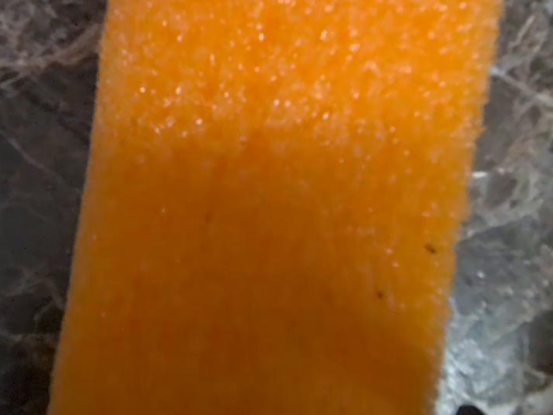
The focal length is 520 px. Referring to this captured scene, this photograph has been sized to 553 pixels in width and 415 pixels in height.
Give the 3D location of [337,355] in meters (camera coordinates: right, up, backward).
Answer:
(0.010, -0.023, -0.096)

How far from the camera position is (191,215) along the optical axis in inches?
3.43

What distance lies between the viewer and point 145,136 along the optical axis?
8.4 centimetres

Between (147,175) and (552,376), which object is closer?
(147,175)

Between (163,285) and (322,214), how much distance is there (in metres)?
0.03

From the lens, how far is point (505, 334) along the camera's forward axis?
0.13 metres

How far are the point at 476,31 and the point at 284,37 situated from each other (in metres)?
0.03

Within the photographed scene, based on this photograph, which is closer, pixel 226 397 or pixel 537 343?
pixel 226 397

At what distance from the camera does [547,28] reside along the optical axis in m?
0.12

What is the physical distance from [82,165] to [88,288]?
1.09 inches

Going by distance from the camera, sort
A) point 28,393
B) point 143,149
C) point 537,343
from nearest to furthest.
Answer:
1. point 143,149
2. point 28,393
3. point 537,343

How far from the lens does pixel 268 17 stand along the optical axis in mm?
85

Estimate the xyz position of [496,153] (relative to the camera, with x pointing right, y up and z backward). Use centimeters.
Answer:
(4.7, 1.2, -12.0)

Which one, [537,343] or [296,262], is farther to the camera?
[537,343]

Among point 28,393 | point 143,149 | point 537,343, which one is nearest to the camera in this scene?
point 143,149

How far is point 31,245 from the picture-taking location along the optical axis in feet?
0.33

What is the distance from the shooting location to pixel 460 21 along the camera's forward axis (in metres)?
0.09

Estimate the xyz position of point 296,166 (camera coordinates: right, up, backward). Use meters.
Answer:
(0.003, 0.007, -0.090)

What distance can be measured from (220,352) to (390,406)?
1.25 inches

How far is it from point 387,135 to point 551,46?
53 millimetres

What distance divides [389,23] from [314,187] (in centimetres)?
2.9

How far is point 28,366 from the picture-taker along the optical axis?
0.344ft

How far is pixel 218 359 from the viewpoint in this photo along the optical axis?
0.09 meters
